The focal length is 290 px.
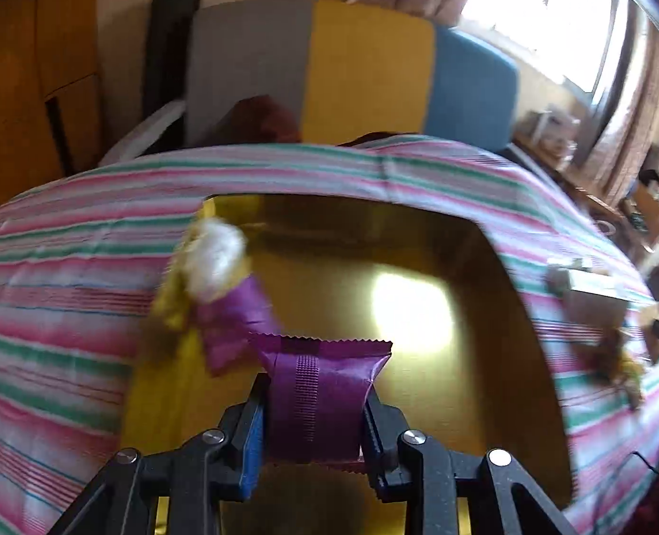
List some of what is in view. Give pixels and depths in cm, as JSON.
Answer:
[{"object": "open gold box", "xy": [500, 352], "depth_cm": 21.4}, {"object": "purple packet", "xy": [319, 390], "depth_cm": 9.4}]

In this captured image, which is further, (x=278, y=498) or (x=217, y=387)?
(x=217, y=387)

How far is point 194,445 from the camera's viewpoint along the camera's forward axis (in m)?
0.064

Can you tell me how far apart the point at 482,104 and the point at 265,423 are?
1131 millimetres

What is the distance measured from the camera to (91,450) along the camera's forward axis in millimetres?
124

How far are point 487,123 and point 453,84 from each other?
19.4cm

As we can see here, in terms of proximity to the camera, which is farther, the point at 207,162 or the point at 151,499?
the point at 207,162

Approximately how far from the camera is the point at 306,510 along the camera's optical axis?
131 mm

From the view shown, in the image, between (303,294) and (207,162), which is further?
(207,162)

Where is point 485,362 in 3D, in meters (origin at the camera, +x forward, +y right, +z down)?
(0.220, 0.137, 0.078)

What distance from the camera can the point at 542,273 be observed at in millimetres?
340

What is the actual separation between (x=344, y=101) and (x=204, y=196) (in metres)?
0.641

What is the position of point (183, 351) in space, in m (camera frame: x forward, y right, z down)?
(0.187, -0.106, 0.059)

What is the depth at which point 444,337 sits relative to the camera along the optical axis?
0.769 feet

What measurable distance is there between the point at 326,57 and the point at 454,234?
70.0cm

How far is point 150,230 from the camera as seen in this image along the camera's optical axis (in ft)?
0.911

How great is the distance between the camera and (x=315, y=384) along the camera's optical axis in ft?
0.309

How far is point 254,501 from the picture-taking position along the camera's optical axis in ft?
0.426
